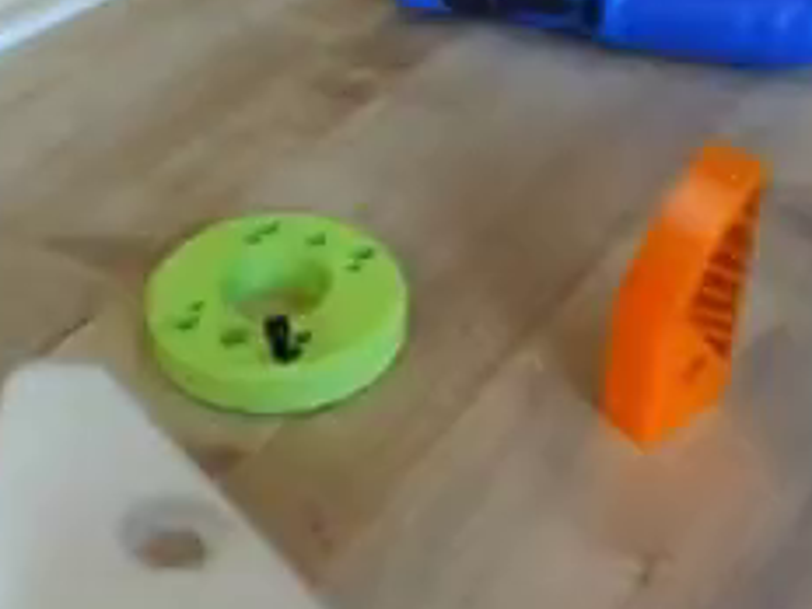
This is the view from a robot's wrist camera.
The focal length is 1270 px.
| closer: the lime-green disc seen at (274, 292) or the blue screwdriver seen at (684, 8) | lime-green disc |
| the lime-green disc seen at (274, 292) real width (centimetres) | 8.6 |
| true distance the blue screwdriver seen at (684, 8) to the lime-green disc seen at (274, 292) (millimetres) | 235 |
